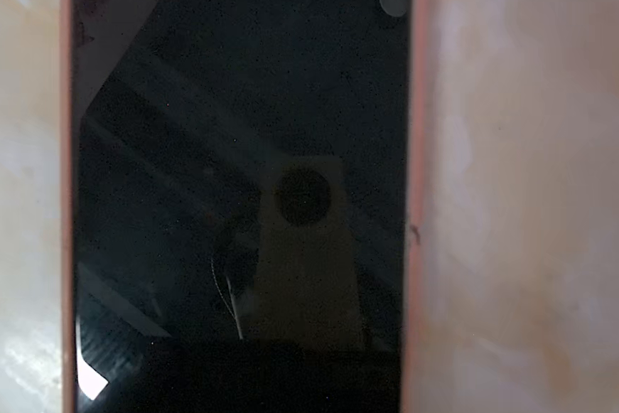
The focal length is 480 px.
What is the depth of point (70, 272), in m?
0.106
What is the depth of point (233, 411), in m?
0.105
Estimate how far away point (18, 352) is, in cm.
11.3
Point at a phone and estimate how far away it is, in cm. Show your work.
Location: (244, 25)
Edge pixels: (65, 251), (414, 254)
Span in pixels = √((414 - 65)² + (254 - 251)²) = 349 px
True span ≈ 7.6 cm
Depth = focal length · true span / span in pixels = 480 · 7.6 / 349 = 10.5 cm
